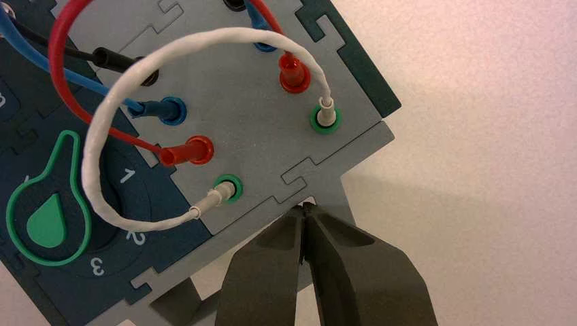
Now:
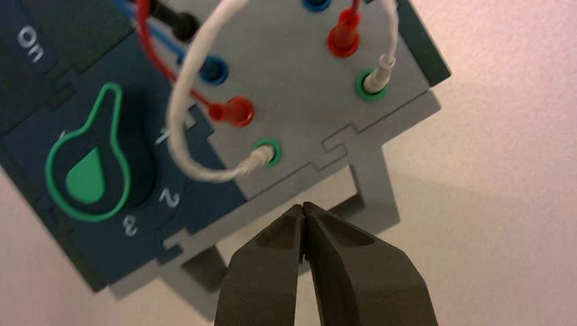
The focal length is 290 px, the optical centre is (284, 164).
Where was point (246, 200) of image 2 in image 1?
[213, 235]
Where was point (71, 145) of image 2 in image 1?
[31, 190]
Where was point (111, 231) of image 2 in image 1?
[77, 273]
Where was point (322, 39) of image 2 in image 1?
[275, 78]
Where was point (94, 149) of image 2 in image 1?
[55, 194]
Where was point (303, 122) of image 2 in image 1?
[262, 157]
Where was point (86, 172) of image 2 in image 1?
[46, 217]
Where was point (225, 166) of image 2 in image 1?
[186, 205]
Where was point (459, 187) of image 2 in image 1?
[432, 206]
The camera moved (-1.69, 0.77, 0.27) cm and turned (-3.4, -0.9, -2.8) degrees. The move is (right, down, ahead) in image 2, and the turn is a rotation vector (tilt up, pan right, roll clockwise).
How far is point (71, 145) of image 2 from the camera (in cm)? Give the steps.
In image 1: (31, 190)
Lens distortion: small
Without the rotation = (31, 190) rotated by (3.4, 0.9, 2.8) degrees = (39, 160)
Disparity in x = 39 - 71 = -32 px
Pixels from centre = 39 - 284 = -245 px
Depth = (focal length · move right - pixels from centre · move ahead) / disparity = (290 · (-1.69) - (-245) · 0.27) / (-32) = (-490.1 - (-66.15)) / (-32) = -423.95 / (-32) = 13.2 cm
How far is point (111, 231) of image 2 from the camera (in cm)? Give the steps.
In image 1: (77, 273)
Lens distortion: small
Without the rotation = (77, 273) rotated by (3.4, 0.9, 2.8) degrees = (83, 243)
Disparity in x = 83 - 111 = -28 px
Pixels from centre = 83 - 284 = -201 px
Depth = (focal length · move right - pixels from centre · move ahead) / disparity = (290 · (-1.69) - (-201) · 0.27) / (-28) = (-490.1 - (-54.27)) / (-28) = -435.83 / (-28) = 15.6 cm
